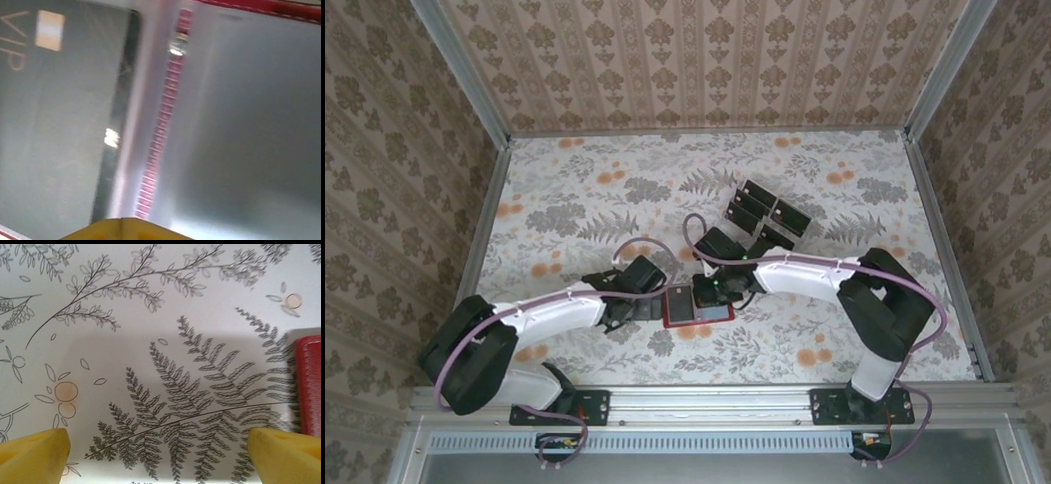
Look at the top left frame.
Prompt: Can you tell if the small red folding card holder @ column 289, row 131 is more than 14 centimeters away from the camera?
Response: No

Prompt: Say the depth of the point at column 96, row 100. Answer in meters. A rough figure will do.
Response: 0.11 meters

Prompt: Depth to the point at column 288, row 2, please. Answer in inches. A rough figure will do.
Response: 4 inches

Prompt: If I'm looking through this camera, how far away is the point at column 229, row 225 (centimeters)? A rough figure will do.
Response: 11 centimeters

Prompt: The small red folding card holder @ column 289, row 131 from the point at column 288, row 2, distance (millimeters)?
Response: 33 millimeters

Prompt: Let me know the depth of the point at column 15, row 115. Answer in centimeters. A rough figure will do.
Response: 13 centimeters

